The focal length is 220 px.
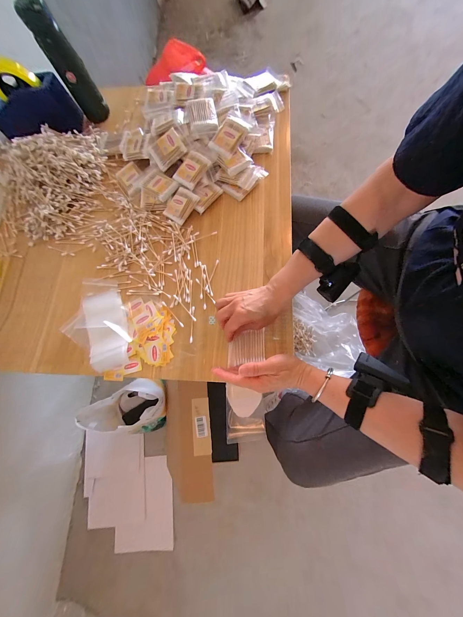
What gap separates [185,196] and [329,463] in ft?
2.012

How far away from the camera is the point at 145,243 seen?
49.6 centimetres

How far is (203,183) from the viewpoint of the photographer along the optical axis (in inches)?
19.54

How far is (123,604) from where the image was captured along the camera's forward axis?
0.992 meters

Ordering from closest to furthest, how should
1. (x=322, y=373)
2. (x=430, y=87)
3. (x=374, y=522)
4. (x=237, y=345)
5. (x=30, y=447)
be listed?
(x=322, y=373), (x=237, y=345), (x=30, y=447), (x=374, y=522), (x=430, y=87)

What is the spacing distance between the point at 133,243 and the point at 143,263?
0.196 ft

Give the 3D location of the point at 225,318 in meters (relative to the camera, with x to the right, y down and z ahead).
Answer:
(-0.009, 0.017, 0.392)

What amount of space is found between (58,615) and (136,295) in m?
1.478

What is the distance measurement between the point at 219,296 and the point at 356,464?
40.0cm

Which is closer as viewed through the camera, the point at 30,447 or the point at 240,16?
the point at 30,447

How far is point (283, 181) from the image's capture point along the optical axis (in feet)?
1.697

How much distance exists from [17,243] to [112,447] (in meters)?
0.965

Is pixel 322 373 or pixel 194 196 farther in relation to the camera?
pixel 194 196

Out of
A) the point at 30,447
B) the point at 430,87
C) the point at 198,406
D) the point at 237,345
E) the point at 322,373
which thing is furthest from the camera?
the point at 430,87

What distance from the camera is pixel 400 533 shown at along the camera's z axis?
3.403ft

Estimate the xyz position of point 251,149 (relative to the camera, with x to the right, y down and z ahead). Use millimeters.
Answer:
(48, -375, 509)

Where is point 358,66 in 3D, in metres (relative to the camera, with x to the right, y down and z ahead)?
(0.736, -1.395, 1.217)

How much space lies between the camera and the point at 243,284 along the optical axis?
18.19 inches

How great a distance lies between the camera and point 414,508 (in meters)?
1.072

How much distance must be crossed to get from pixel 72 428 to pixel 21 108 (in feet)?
3.756

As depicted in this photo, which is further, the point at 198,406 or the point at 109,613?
the point at 109,613

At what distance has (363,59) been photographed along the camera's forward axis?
47.37 inches

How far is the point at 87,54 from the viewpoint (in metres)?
1.022
